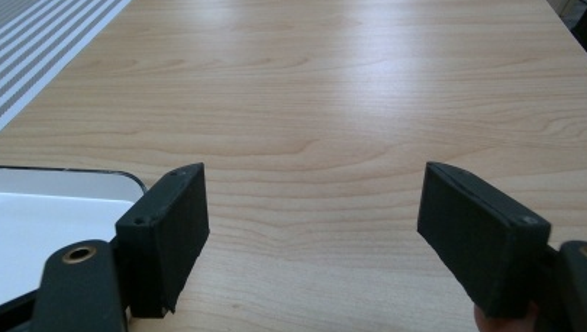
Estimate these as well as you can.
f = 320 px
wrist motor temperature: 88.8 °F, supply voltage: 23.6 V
<question>The tray located at 25,208 and the spot at 502,234: which is further from the camera?</question>
<answer>The tray located at 25,208</answer>
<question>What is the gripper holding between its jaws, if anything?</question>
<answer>The gripper isn't holding anything between its jaws.</answer>
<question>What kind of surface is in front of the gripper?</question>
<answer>A light wood-grain tabletop</answer>
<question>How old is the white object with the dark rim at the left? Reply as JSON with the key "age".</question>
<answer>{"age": "can't tell from the photo"}</answer>
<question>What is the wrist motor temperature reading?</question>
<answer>The wrist motor temperature reads 88.8 °F.</answer>
